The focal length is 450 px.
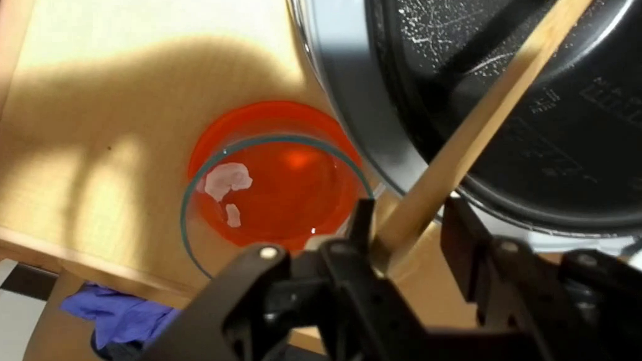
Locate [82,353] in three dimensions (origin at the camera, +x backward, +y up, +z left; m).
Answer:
(-0.927, -0.350, 0.483)

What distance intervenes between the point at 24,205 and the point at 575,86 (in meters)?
0.46

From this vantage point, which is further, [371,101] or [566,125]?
[566,125]

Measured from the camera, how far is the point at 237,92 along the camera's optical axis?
393 mm

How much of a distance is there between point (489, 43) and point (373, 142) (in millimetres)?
182

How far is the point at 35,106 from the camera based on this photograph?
14.80 inches

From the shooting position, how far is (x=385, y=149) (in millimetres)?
188

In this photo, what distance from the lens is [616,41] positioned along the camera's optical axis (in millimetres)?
306

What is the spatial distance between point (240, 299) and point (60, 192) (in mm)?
380

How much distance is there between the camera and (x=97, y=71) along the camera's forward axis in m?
0.37

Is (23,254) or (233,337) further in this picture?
(23,254)

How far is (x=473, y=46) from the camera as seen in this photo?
31.6 cm

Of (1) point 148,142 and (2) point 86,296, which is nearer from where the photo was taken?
(1) point 148,142

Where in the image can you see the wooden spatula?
[496, 105]

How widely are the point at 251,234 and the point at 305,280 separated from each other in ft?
1.12

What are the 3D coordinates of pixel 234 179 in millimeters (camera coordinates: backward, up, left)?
(-406, 1, 77)

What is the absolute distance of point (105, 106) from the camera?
0.38 meters

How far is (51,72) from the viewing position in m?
0.36
